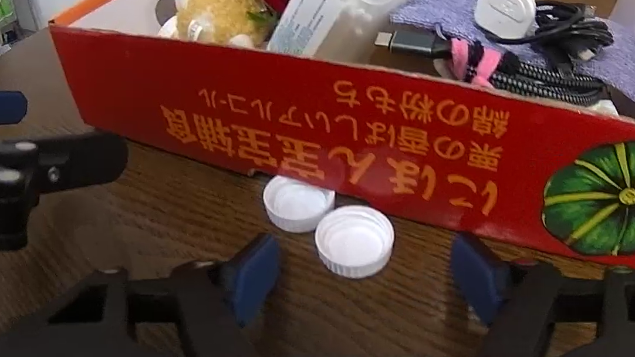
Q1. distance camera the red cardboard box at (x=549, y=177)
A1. approx. 13.8 centimeters

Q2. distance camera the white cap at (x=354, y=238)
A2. approx. 16.2 centimeters

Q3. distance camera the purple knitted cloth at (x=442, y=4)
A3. approx. 21.8 centimeters

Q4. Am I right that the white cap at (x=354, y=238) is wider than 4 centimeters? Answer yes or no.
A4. no

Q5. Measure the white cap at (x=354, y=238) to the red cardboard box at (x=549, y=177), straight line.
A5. approx. 7.5 centimeters

